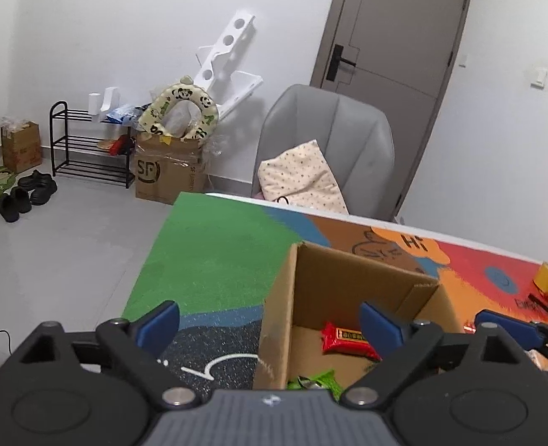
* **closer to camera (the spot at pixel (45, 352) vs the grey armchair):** The spot at pixel (45, 352).
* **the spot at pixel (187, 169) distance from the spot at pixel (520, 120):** 68.3 inches.
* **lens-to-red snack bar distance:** 11.2 inches.
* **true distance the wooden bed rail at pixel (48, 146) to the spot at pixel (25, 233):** Can't see any wooden bed rail.
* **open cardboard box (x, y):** (332, 273)
